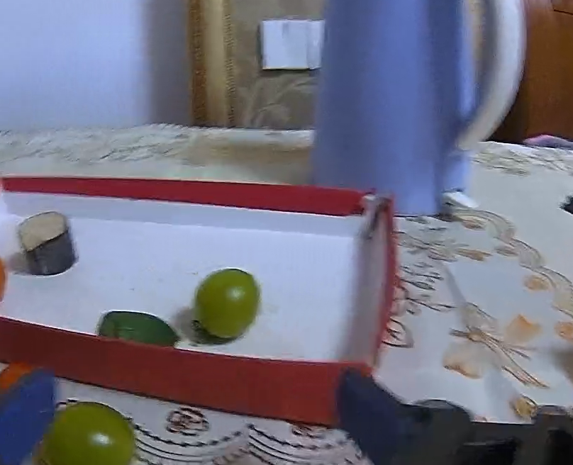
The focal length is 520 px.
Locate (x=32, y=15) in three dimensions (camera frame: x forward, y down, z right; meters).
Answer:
(0.892, -0.435, -0.479)

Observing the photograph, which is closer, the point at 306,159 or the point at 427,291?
the point at 427,291

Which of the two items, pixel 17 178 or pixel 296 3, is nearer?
pixel 17 178

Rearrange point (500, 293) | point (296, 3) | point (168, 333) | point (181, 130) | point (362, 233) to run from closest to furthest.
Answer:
1. point (168, 333)
2. point (500, 293)
3. point (362, 233)
4. point (181, 130)
5. point (296, 3)

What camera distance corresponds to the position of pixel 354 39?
1.335ft

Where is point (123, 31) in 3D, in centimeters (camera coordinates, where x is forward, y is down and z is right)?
(94.4, -39.4, -30.5)

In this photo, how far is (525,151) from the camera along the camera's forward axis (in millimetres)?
654

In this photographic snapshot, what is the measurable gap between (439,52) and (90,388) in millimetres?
343

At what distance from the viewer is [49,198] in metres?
0.407

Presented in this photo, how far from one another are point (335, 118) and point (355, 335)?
0.225 metres

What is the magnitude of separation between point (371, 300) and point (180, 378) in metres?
0.120

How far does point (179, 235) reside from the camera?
0.376 meters

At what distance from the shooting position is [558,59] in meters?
0.975

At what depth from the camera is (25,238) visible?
30.4 cm

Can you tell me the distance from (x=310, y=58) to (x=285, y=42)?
5.6cm

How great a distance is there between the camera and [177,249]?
357mm

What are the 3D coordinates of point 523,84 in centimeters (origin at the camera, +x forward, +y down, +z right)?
(97.6, -29.6, 49.1)

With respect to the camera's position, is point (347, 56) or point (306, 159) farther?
point (306, 159)

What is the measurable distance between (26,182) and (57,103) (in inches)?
25.31

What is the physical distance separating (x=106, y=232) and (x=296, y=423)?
231 millimetres

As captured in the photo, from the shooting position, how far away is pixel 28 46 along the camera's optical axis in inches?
35.93

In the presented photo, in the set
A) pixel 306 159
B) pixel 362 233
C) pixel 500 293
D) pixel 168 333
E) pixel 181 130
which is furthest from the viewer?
pixel 181 130

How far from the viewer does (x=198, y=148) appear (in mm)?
606
